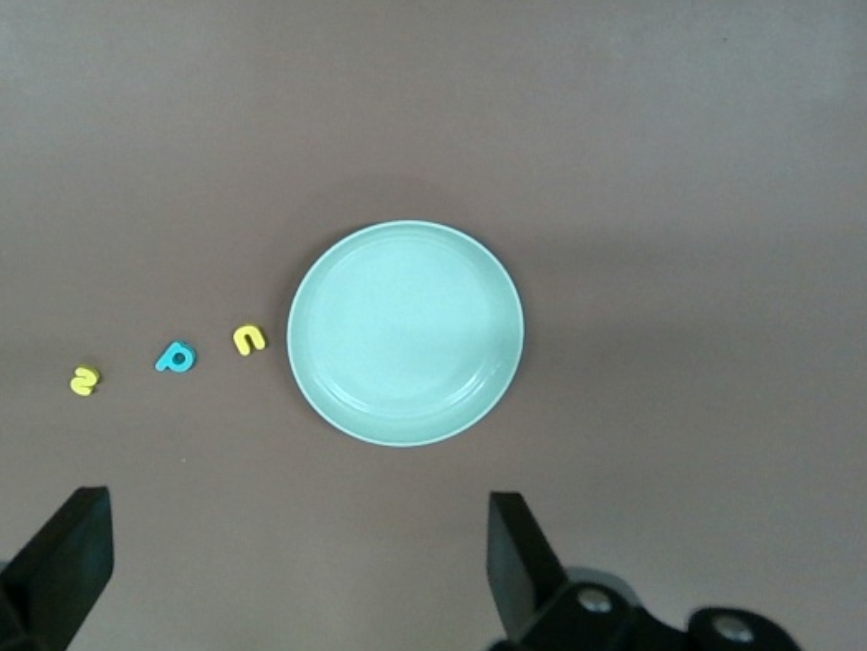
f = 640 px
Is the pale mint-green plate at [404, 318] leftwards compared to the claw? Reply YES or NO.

NO.

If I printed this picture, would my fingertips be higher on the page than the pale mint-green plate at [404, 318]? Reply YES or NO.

NO.

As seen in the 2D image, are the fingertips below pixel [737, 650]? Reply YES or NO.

NO.

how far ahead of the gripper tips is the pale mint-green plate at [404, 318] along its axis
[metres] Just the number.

0.388

